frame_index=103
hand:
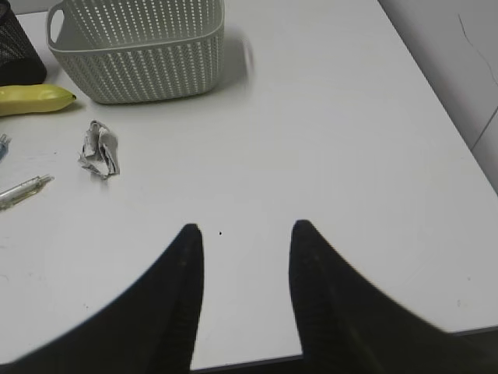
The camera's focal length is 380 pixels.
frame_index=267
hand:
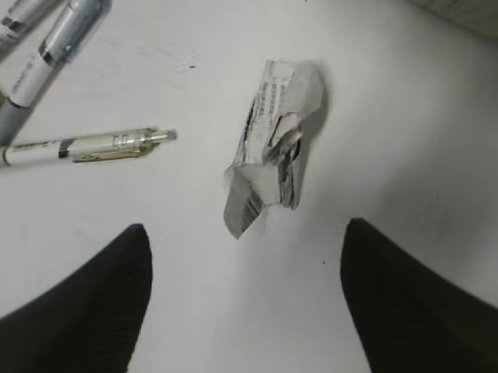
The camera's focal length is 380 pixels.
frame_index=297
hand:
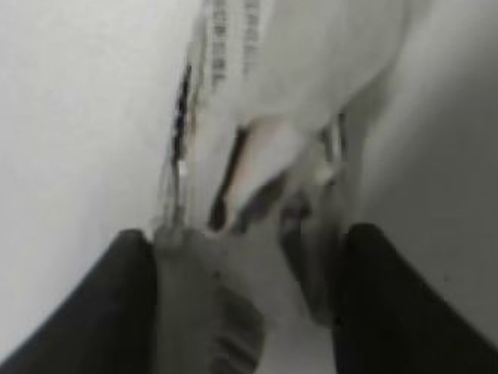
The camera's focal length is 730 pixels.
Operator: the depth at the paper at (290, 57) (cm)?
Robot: ~9.5 cm.
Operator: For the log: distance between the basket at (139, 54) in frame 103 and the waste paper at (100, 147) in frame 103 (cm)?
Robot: ~11.3 cm.
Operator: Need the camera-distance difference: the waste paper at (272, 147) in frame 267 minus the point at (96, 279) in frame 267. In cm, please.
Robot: ~8.8 cm.
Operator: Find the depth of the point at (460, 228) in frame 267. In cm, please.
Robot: ~17.7 cm.
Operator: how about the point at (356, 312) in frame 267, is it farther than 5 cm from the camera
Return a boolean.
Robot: True
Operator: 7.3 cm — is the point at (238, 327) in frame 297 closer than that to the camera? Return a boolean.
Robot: False
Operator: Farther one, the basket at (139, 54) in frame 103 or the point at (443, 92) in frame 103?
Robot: The point at (443, 92) in frame 103.
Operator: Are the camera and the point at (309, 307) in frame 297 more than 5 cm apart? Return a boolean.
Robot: True
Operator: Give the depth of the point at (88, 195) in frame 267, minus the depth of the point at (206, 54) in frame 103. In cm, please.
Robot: -22.3 cm.
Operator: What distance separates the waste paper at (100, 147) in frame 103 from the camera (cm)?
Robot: ~43.1 cm.
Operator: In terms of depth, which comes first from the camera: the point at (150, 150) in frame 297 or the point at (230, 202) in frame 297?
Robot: The point at (230, 202) in frame 297.
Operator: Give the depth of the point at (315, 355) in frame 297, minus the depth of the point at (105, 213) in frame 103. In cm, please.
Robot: -25.9 cm.
